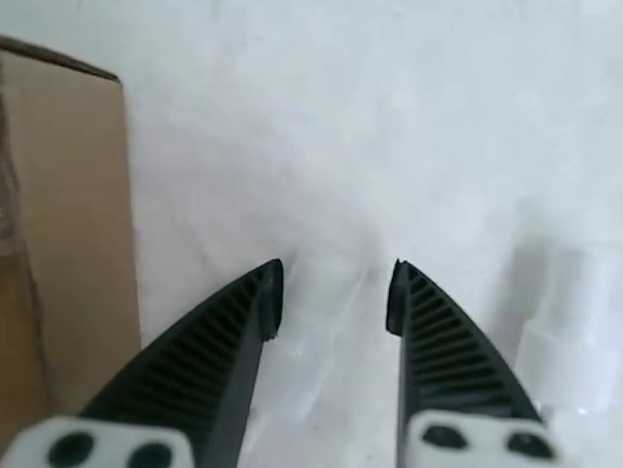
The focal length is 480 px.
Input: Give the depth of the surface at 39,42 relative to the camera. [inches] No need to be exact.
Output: 6 in
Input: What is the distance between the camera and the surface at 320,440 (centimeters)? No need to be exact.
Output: 16 cm
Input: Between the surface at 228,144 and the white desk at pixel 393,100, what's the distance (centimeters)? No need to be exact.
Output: 5 cm
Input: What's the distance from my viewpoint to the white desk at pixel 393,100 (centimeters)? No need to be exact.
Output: 14 cm
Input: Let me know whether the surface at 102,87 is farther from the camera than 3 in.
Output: yes
